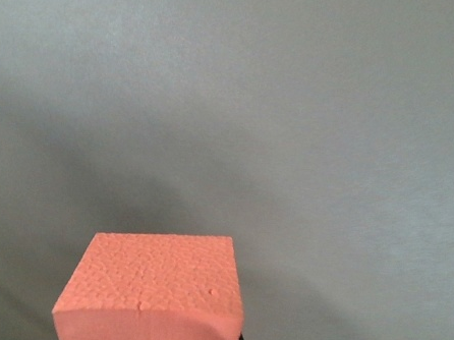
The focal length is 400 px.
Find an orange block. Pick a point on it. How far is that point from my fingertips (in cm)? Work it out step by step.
Where the fingertips would meet: at (156, 332), depth ≈ 16.4 cm
Orange block: at (150, 308), depth ≈ 11.8 cm
Ahead = object depth - fingertip depth = 11.8 - 16.4 = -4.6 cm
Right of the fingertips ≈ 0.1 cm
Down from the fingertips ≈ -2.4 cm
Straight-line distance = sqrt(ahead^2 + right^2 + down^2) = sqrt((-4.6)^2 + 0.1^2 + (-2.4)^2) = 5.2 cm
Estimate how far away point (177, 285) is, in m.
0.129
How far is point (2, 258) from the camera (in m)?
0.295
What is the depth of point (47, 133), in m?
0.284
